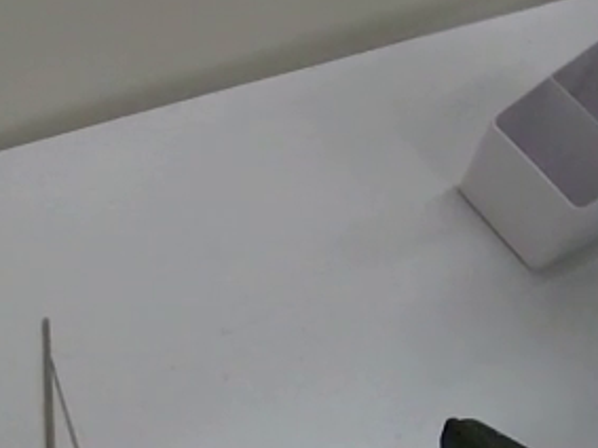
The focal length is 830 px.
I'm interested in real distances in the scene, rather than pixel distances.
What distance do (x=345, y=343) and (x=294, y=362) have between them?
0.038 m

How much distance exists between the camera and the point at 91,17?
570 millimetres

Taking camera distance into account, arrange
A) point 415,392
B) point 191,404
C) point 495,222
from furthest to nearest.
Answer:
point 495,222 → point 415,392 → point 191,404

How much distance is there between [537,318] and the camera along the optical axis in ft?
1.946

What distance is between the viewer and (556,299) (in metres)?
0.606

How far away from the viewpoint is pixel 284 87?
691 mm

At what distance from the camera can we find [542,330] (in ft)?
1.922

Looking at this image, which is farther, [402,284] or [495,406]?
[402,284]

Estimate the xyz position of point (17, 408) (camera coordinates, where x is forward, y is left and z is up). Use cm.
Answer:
(47.6, 16.9, -11.0)

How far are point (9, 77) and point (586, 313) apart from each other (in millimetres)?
434

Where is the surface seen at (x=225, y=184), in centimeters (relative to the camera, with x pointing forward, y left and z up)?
(61.7, 5.5, 2.7)

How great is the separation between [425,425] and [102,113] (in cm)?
33.5

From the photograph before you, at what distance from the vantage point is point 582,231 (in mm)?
613

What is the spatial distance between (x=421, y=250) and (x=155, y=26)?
0.249 metres

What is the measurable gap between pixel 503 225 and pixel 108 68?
30.9cm

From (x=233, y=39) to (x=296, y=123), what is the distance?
8.1cm

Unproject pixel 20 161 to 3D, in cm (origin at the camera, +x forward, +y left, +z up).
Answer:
(59.4, 20.2, 4.5)

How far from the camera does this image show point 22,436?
466mm

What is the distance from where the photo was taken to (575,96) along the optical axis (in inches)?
25.78

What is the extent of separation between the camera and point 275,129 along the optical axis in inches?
26.00

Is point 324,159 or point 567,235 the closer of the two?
point 567,235

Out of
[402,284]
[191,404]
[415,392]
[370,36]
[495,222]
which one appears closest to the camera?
[191,404]

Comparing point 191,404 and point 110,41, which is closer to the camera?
point 191,404
